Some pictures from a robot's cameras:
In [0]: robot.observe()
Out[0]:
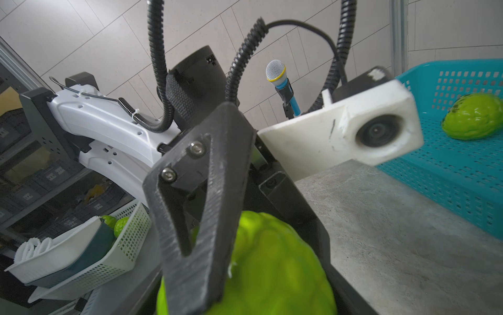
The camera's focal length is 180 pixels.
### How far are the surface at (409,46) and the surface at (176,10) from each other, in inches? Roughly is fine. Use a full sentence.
From the surface at (409,46) to the surface at (176,10) it is 28 inches.

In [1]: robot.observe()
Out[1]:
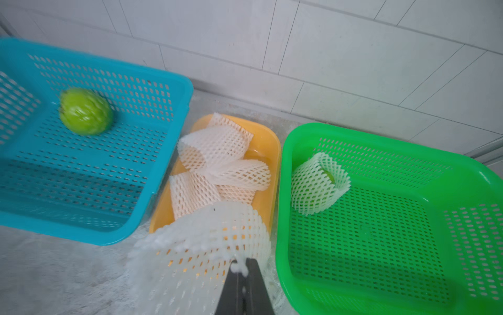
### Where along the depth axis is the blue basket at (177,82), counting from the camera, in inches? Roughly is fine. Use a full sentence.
The depth of the blue basket at (177,82) is 12 inches.

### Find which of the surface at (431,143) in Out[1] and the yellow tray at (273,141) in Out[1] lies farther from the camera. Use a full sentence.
For the surface at (431,143) in Out[1] versus the yellow tray at (273,141) in Out[1], the deeper object is the surface at (431,143) in Out[1].

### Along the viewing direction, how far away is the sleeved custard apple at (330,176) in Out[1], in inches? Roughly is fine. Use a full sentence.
The sleeved custard apple at (330,176) in Out[1] sits 11 inches from the camera.

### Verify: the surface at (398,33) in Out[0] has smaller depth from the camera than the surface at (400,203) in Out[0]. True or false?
False.

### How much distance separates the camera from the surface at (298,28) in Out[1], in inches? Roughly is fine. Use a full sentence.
The estimated depth of the surface at (298,28) in Out[1] from the camera is 12 inches.

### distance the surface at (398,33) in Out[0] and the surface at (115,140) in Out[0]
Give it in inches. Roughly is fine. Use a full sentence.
Taking depth into account, the surface at (398,33) in Out[0] and the surface at (115,140) in Out[0] are 32 inches apart.

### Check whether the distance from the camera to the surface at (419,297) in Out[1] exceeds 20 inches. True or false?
False.

